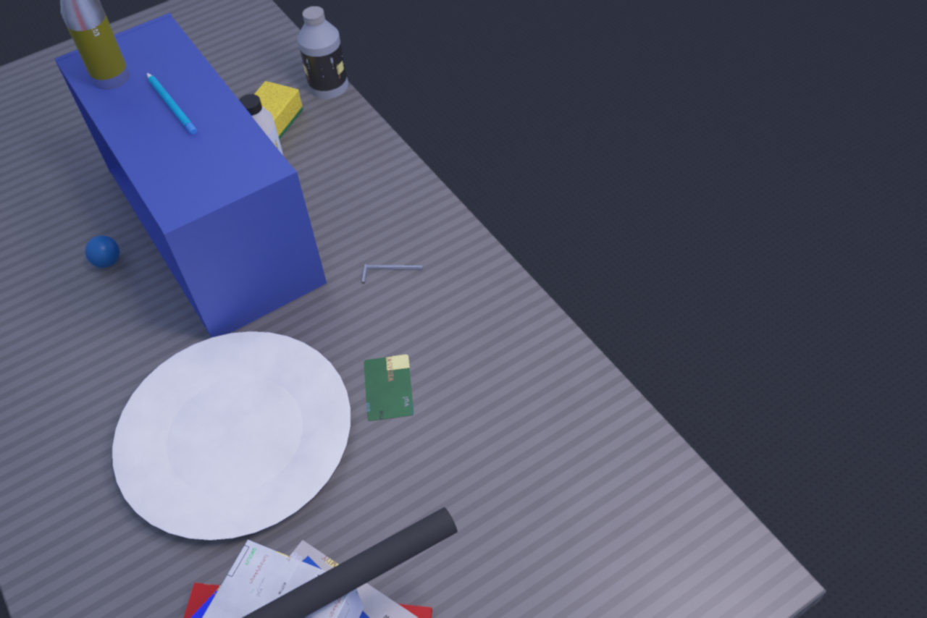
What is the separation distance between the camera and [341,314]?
1.168 metres

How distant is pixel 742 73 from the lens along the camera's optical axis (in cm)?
272.5

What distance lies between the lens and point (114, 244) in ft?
4.003

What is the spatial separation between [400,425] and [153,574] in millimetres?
305

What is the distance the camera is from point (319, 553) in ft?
3.090

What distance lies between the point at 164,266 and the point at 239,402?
255 millimetres

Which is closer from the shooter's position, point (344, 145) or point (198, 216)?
point (198, 216)

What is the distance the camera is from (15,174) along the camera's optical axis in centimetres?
135.7

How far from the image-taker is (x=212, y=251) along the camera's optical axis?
1.051 meters

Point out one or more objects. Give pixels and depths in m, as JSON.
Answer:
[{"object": "bottle", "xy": [321, 56], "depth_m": 1.361}, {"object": "hex key", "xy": [387, 267], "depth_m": 1.205}]

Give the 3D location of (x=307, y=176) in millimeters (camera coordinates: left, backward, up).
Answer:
(222, -1323, 189)

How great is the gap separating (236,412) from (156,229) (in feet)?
1.082

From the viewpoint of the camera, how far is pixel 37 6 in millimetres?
3128

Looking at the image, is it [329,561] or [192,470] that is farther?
[192,470]

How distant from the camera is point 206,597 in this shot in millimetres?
943

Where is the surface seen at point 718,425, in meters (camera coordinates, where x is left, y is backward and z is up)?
(-0.552, -2.019, -0.254)

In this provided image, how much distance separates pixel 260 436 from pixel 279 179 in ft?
0.956

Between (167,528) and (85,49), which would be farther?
(85,49)
